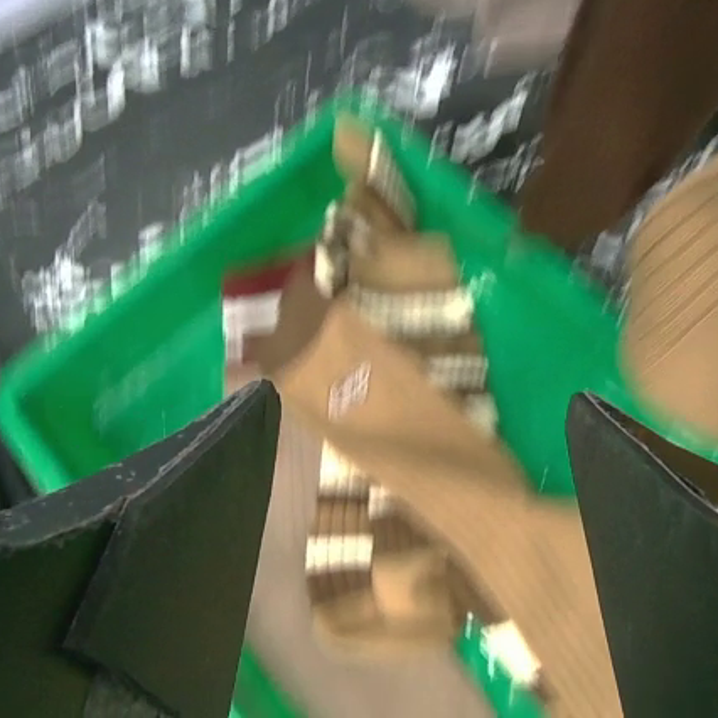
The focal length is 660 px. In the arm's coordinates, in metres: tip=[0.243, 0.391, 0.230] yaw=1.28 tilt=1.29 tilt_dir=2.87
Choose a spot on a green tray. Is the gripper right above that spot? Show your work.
Green tray: at (100, 390)
Spot straight below the gripper: (451, 513)
Gap right in the image ≈ -0.192 m
Gap up in the image ≈ 0.071 m
Image right, in the arm's axes = (cos(yaw), sin(yaw)) = (cos(1.28), sin(1.28)) = (0.287, 0.958)
Image up, in the arm's axes = (-sin(yaw), cos(yaw)) = (-0.958, 0.287)
Move = gap right × image right + gap up × image up = -0.192 × (0.287, 0.958) + 0.071 × (-0.958, 0.287) = (-0.123, -0.164) m
Goal = tip + move = (0.243, 0.391) + (-0.123, -0.164) = (0.120, 0.227) m
Distance to move = √((-0.123)² + (-0.164)²) = 0.205 m
Lined up (within 0.02 m)? 0.205 ≥ 0.02, so no
